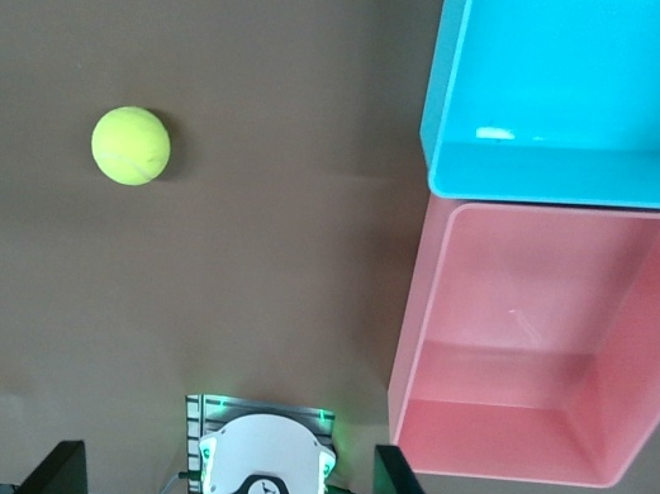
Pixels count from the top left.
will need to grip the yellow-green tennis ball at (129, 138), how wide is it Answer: Just about 6.6 cm.
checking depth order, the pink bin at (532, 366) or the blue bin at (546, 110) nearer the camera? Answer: The blue bin, I think.
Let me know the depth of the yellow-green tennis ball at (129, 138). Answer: 40.6 cm or so.
